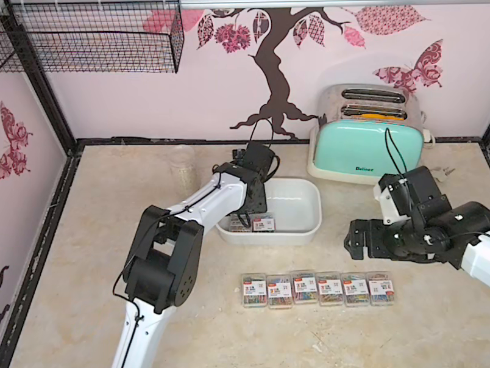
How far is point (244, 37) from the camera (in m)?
1.046
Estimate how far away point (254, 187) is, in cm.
81.9
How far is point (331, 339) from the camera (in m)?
0.884
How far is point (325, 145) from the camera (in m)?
1.068
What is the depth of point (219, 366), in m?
0.856
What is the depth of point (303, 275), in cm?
96.5
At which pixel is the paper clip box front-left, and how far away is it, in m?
(254, 286), 0.930 m
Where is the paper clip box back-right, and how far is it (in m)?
(331, 285), 0.932 m
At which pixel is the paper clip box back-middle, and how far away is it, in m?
(356, 284), 0.932 m
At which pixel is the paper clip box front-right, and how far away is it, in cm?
(381, 292), 92.8 cm
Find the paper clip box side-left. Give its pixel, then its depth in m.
(280, 287), 0.930 m
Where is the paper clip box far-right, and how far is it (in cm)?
(304, 284), 93.5 cm
